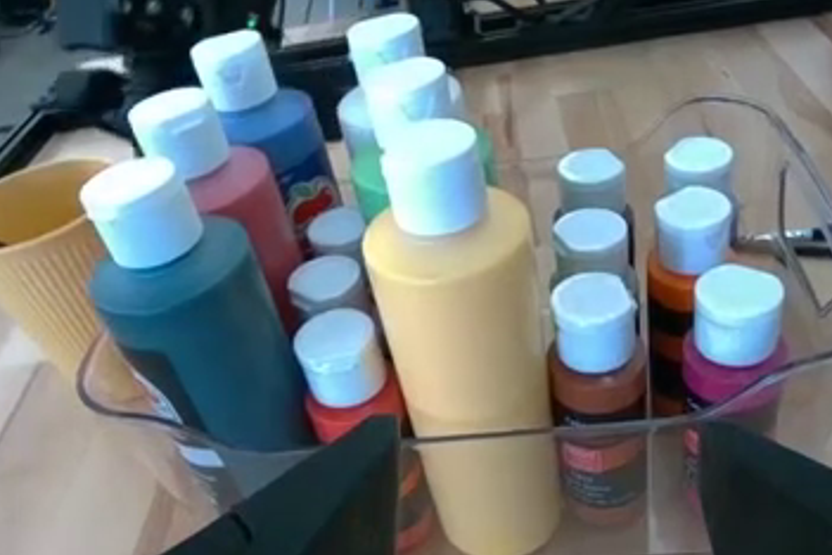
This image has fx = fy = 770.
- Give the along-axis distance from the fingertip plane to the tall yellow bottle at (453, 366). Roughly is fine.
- Looking down the gripper's axis, the fingertips are behind the tall yellow bottle at (453, 366) by 4 in.
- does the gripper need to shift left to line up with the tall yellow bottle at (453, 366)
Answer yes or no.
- yes
